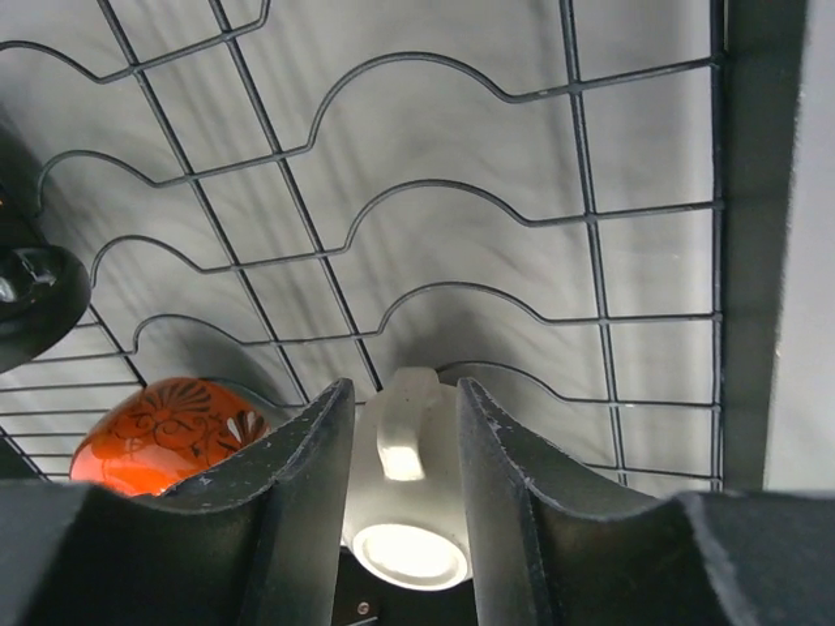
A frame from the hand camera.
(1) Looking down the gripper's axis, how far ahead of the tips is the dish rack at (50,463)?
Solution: The dish rack at (50,463) is 2.4 inches ahead.
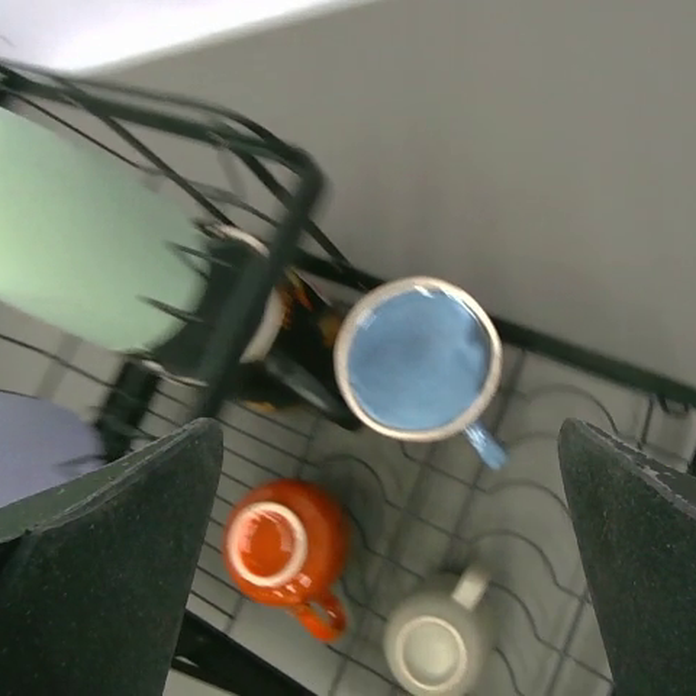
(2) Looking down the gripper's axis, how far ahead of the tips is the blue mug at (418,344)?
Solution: The blue mug at (418,344) is 5.5 inches ahead.
